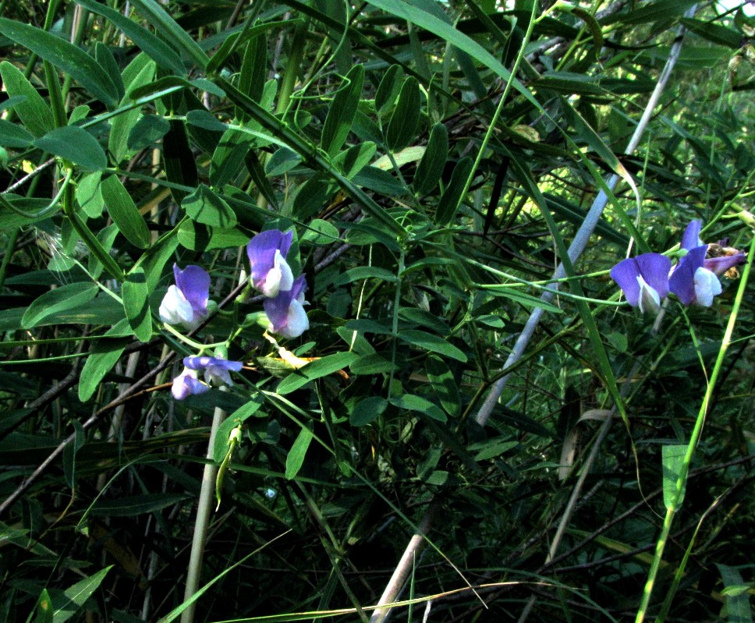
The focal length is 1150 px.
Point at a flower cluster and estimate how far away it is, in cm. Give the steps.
Pixel: (260, 279)
Edges: (171, 388), (292, 240)
Size in the image = √((292 - 171)² + (388 - 240)²) = 191 px
True size ≈ 5.3 cm
Distance = focal length · true size / size in the image = 1150 · 5.3 / 191 = 31.9 cm
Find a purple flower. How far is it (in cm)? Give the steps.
Pixel: (271, 262)
Edges: (269, 230), (271, 296)
Size in the image = √((271 - 269)² + (296 - 230)²) = 66 px
True size ≈ 1.8 cm
Distance = focal length · true size / size in the image = 1150 · 1.8 / 66 = 31.4 cm
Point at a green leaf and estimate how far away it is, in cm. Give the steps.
Pixel: (131, 116)
Edges: (114, 161), (144, 54)
Size in the image = √((144 - 114)² + (161 - 54)²) = 111 px
True size ≈ 3.2 cm
Distance = focal length · true size / size in the image = 1150 · 3.2 / 111 = 33.2 cm
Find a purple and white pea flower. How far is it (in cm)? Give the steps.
Pixel: (701, 268)
Edges: (689, 304), (700, 222)
Size in the image = √((700 - 689)² + (304 - 222)²) = 83 px
True size ≈ 2.4 cm
Distance = focal length · true size / size in the image = 1150 · 2.4 / 83 = 33.3 cm
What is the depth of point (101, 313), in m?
0.35
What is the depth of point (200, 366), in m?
0.31
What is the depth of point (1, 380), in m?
0.41
